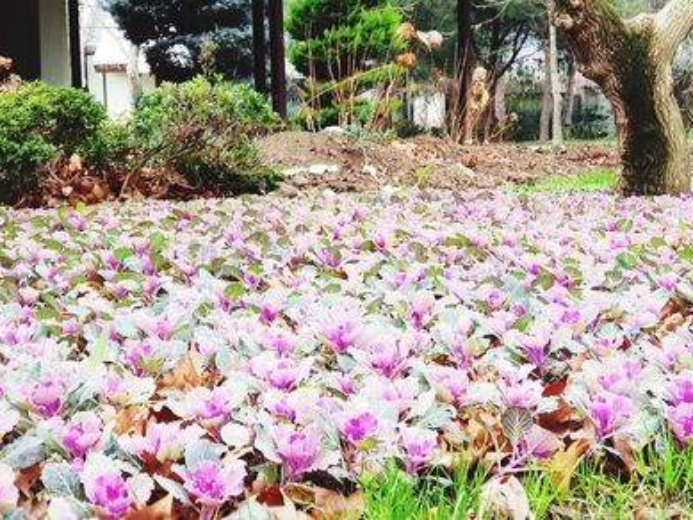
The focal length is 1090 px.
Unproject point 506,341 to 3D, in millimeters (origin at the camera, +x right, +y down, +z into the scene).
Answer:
(279, 141, 1895)

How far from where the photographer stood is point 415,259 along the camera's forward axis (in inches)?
126

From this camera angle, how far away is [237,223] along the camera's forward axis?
14.2 feet

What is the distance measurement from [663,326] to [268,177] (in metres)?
5.44

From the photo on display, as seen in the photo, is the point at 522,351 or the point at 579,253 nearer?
the point at 522,351

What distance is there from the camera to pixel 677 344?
183 centimetres

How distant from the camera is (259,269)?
113 inches

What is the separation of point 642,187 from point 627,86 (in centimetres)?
61

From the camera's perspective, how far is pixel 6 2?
39.6 ft

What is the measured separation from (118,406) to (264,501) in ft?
1.23

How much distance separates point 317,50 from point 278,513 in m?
11.6

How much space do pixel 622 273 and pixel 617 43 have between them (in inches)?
148

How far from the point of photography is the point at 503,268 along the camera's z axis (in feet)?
9.64

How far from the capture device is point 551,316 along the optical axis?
81.9 inches

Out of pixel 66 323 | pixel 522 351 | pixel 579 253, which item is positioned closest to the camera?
pixel 522 351

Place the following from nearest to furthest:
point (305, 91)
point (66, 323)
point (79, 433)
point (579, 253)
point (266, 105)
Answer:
point (79, 433) < point (66, 323) < point (579, 253) < point (266, 105) < point (305, 91)

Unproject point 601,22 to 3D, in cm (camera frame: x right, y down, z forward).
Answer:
(144, -134, 615)

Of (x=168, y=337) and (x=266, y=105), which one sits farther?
(x=266, y=105)

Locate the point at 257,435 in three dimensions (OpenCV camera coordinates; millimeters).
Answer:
(-116, 229, 1426)

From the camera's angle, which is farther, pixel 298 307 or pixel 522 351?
pixel 298 307

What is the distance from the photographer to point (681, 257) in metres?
3.12

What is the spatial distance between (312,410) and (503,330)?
647 mm

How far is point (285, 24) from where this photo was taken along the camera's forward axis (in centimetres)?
1283
